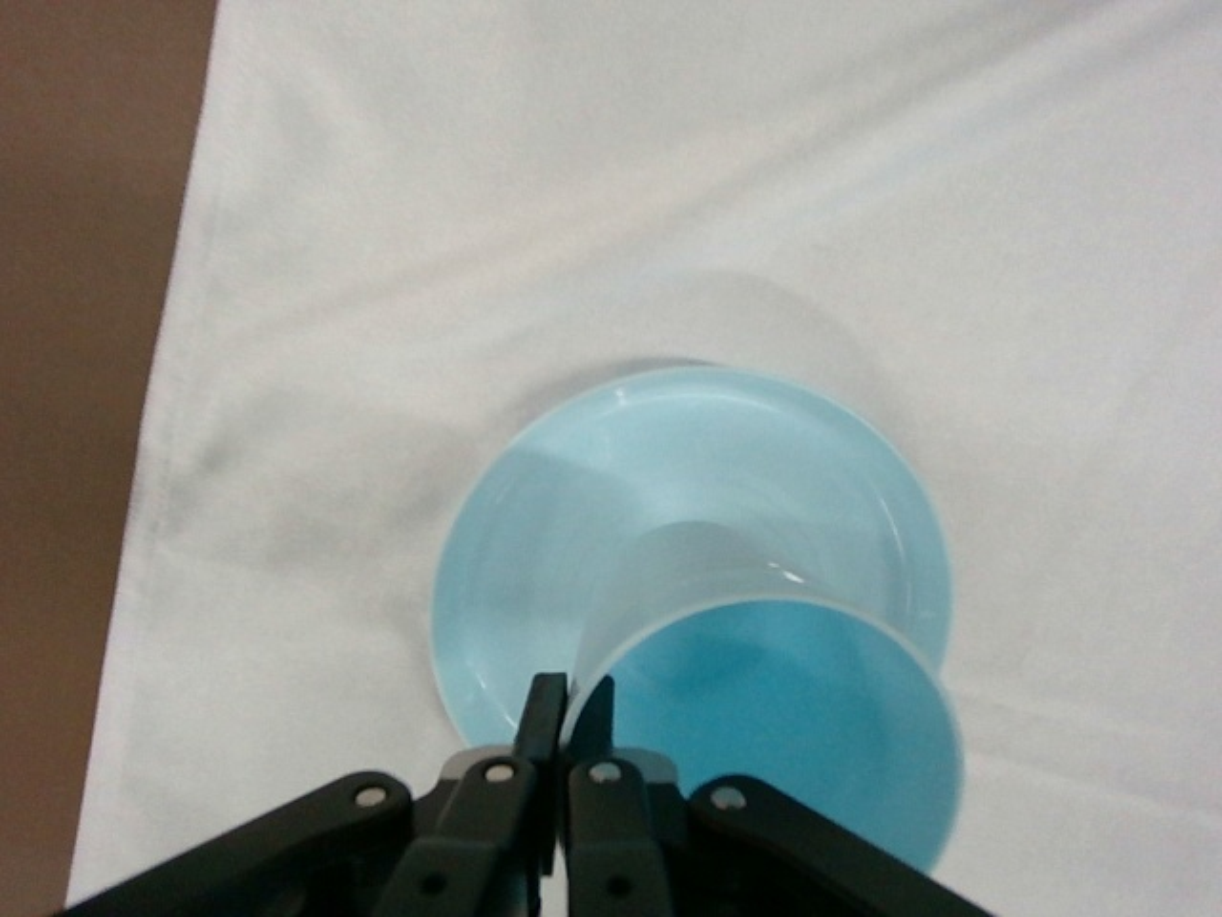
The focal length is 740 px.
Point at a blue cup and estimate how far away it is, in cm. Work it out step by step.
Location: (701, 535)
Edge pixels: (459, 515), (943, 649)
Span in pixels = √((943 − 459)² + (649 − 515)²) = 502 px
Actual span ≈ 18.8 cm
Distance from the camera = focal length × actual span / span in pixels = 740 × 18.8 / 502 = 27.7 cm
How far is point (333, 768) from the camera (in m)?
0.286
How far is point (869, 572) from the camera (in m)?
0.274
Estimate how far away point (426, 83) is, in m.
0.231
